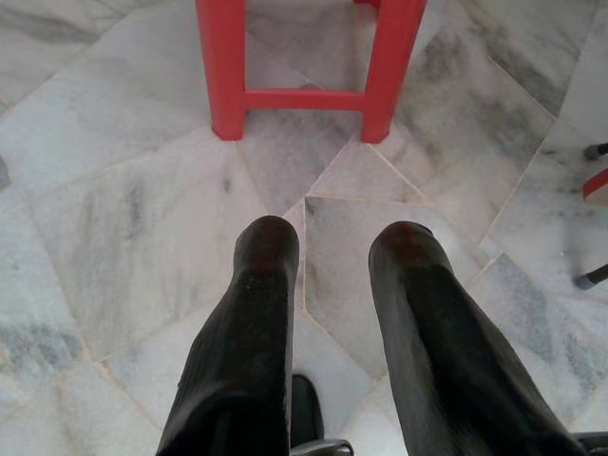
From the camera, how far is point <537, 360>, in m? approx. 0.670 metres
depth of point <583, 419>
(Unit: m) approx. 0.650 metres
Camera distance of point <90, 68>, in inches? approx. 30.3 inches
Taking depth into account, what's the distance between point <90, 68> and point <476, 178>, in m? approx. 0.794 metres
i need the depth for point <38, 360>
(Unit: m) approx. 0.619 metres
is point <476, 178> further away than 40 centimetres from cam yep
